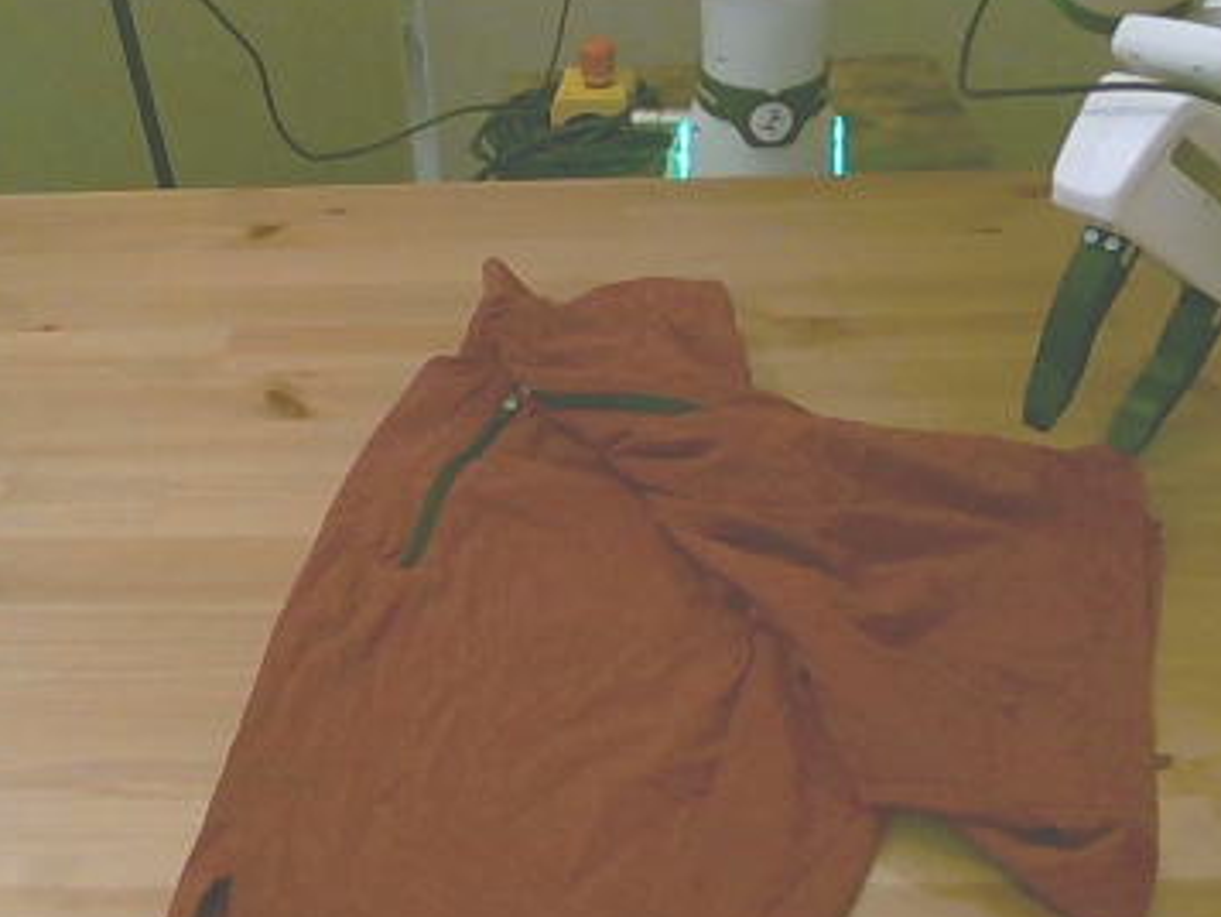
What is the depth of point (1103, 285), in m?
0.64
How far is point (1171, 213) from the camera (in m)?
0.63
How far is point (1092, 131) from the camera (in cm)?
62.0
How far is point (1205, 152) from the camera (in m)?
0.64
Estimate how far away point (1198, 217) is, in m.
0.65
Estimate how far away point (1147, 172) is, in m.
0.61
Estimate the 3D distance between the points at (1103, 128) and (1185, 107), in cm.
3.5
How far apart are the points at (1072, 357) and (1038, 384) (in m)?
0.02
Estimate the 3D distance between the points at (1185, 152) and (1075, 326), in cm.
9.6
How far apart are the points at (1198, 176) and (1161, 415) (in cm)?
13.7
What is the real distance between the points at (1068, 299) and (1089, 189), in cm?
6.3
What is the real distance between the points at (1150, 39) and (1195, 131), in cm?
4.8
